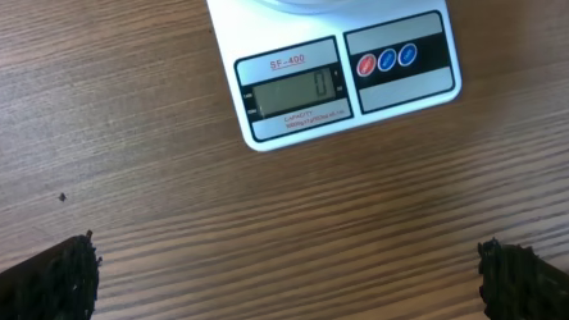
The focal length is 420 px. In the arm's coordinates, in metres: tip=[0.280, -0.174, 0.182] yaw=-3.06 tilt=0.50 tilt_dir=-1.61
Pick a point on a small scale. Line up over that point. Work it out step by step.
Small scale: at (347, 65)
Going straight down, the gripper lands at: (279, 175)
Error right in the picture ≈ 0.043 m
Error up in the picture ≈ 0.074 m
Picture right, in the arm's axes = (cos(yaw), sin(yaw)) = (cos(-3.06), sin(-3.06)) = (-0.997, -0.082)
Picture up, in the arm's axes = (-sin(yaw), cos(yaw)) = (0.082, -0.997)
Move = error right · picture right + error up · picture up = 0.043 · (-0.997, -0.082) + 0.074 · (0.082, -0.997) = (-0.037, -0.077) m
Target = tip + move = (0.280, -0.174) + (-0.037, -0.077) = (0.243, -0.251) m
Length of the move = √((-0.037)² + (-0.077)²) = 0.085 m
Lined up to begin with (within 0.02 m)? 0.085 ≥ 0.02, so no
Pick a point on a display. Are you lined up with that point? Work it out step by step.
Display: at (288, 94)
Going straight down, the gripper lands at: (279, 175)
Error right in the picture ≈ 0.005 m
Error up in the picture ≈ 0.055 m
Picture right, in the arm's axes = (cos(yaw), sin(yaw)) = (cos(-3.06), sin(-3.06)) = (-0.997, -0.082)
Picture up, in the arm's axes = (-sin(yaw), cos(yaw)) = (0.082, -0.997)
Move = error right · picture right + error up · picture up = 0.005 · (-0.997, -0.082) + 0.055 · (0.082, -0.997) = (0.000, -0.055) m
Target = tip + move = (0.280, -0.174) + (0.000, -0.055) = (0.280, -0.229) m
Length of the move = √(0.000² + (-0.055)²) = 0.055 m
Lined up (within 0.02 m)? 0.055 ≥ 0.02, so no
